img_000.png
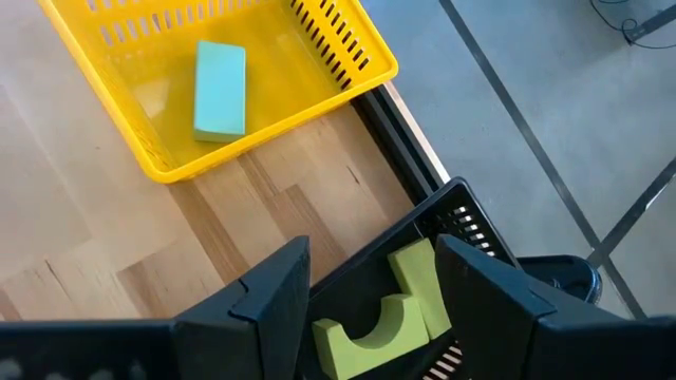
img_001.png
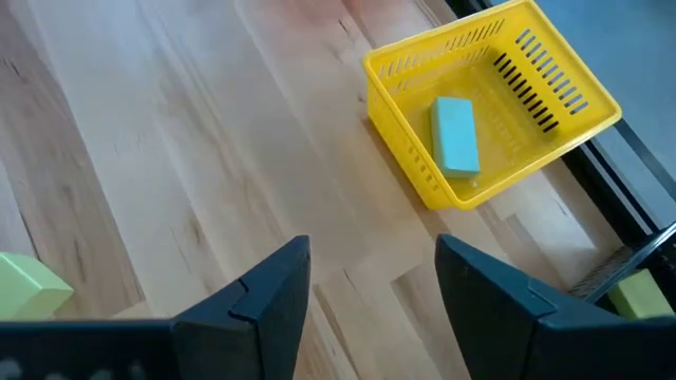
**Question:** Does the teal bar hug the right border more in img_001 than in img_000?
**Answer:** Yes.

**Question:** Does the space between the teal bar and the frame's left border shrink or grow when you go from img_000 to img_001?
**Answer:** Grow.

